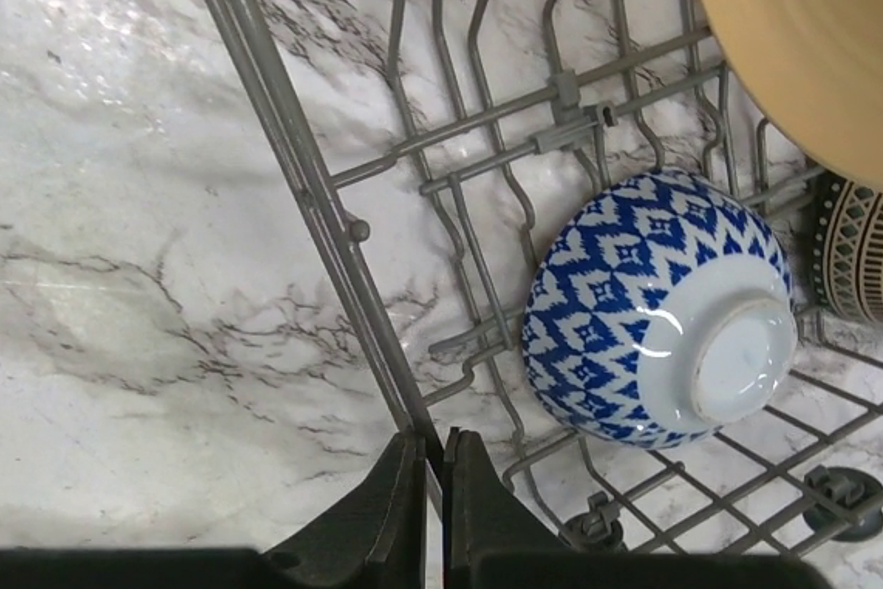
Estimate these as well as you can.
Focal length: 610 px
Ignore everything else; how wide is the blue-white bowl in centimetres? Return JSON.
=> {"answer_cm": 9.6}
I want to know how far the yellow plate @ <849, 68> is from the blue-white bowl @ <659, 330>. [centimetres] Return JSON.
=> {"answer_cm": 9.0}
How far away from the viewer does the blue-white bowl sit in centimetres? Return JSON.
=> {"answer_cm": 20.0}
